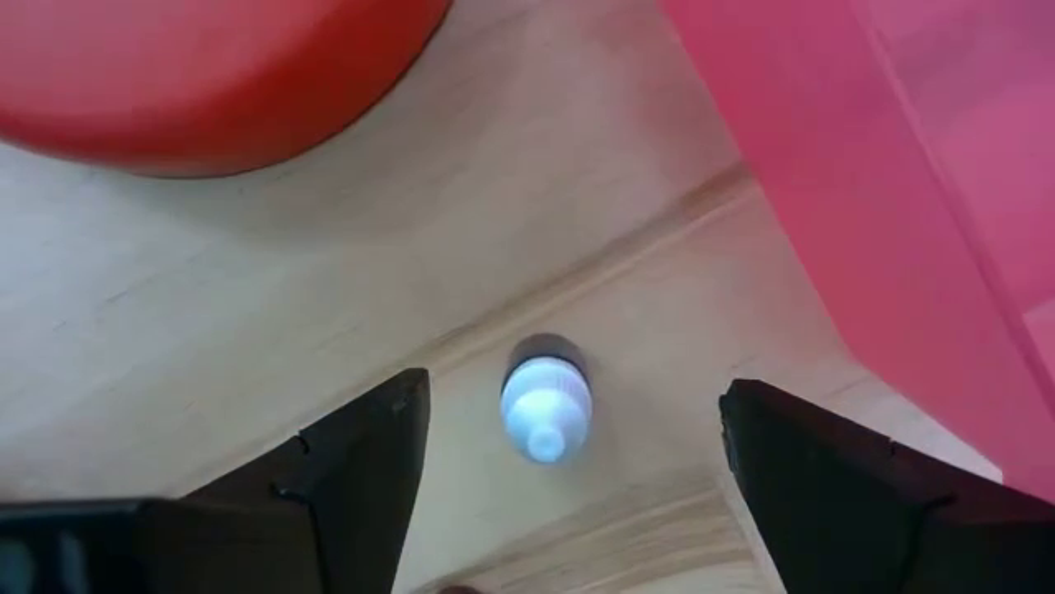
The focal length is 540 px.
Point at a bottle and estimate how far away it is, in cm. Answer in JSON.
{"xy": [548, 406], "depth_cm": 11.1}
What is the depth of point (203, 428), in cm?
14.0
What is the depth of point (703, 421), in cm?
13.4
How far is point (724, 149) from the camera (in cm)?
12.5
